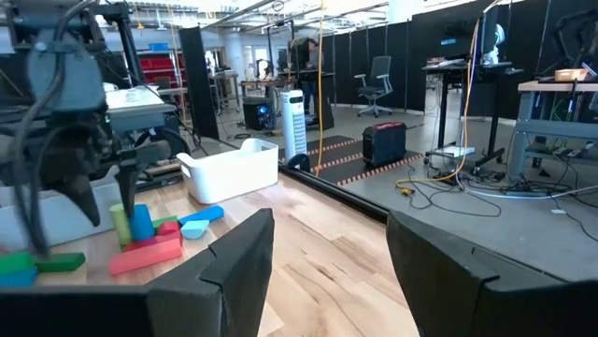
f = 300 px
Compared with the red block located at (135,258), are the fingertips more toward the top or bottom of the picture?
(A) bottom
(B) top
(B) top
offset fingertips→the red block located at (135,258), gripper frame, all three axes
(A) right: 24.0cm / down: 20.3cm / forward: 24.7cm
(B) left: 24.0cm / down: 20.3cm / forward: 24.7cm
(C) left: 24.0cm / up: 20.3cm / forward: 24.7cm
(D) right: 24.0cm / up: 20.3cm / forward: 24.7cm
(B) left: 24.0cm / down: 20.3cm / forward: 24.7cm
